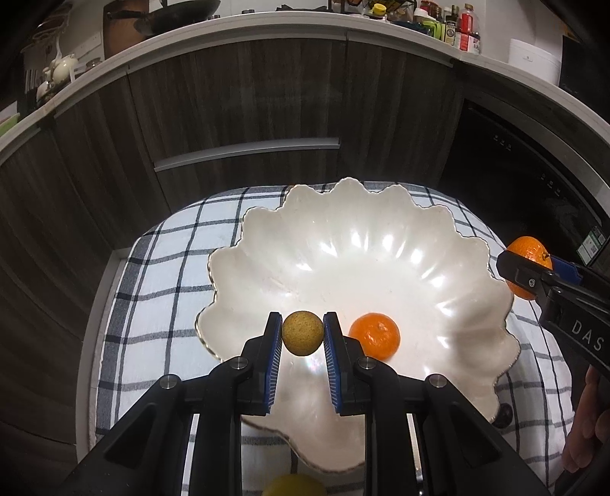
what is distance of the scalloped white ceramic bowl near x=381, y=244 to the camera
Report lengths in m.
0.269 meters

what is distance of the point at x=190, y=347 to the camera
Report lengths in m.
0.199 meters

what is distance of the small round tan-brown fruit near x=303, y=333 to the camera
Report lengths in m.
0.107 meters

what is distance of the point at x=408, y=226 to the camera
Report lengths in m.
0.257 meters

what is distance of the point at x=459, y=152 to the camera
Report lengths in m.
0.585 meters

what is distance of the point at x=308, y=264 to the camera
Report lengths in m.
0.257 meters

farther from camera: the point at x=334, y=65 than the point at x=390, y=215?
yes

